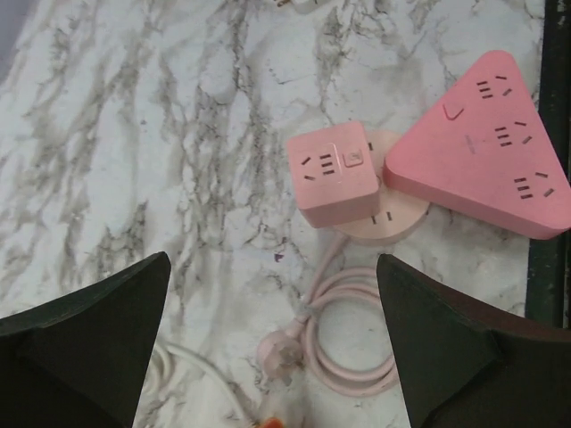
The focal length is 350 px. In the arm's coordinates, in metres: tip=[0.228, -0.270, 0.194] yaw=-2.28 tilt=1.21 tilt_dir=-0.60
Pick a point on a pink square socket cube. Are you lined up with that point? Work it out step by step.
Pink square socket cube: at (334, 174)
Where the gripper would land if lowered straight down: (332, 299)
Error right in the image ≈ 0.017 m
Error up in the image ≈ 0.080 m
Image right, in the arm's axes = (cos(yaw), sin(yaw)) = (cos(-2.28), sin(-2.28)) = (-0.651, -0.759)
Image up, in the arm's axes = (-sin(yaw), cos(yaw)) = (0.759, -0.651)
Move = error right × image right + error up × image up = 0.017 × (-0.651, -0.759) + 0.080 × (0.759, -0.651) = (0.050, -0.065) m
Target = tip + move = (0.228, -0.270) + (0.050, -0.065) = (0.278, -0.335) m
Length of the move = √(0.050² + (-0.065)²) = 0.082 m
Lined up (within 0.02 m)? 0.082 ≥ 0.02, so no
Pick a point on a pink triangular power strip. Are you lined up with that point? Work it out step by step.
Pink triangular power strip: at (478, 156)
Where the gripper would land if lowered straight down: (332, 299)
Error right in the image ≈ 0.120 m
Error up in the image ≈ 0.095 m
Image right, in the arm's axes = (cos(yaw), sin(yaw)) = (cos(-2.28), sin(-2.28)) = (-0.651, -0.759)
Image up, in the arm's axes = (-sin(yaw), cos(yaw)) = (0.759, -0.651)
Move = error right × image right + error up × image up = 0.120 × (-0.651, -0.759) + 0.095 × (0.759, -0.651) = (-0.006, -0.153) m
Target = tip + move = (0.228, -0.270) + (-0.006, -0.153) = (0.222, -0.423) m
Length of the move = √((-0.006)² + (-0.153)²) = 0.153 m
Lined up (within 0.02 m)? 0.153 ≥ 0.02, so no
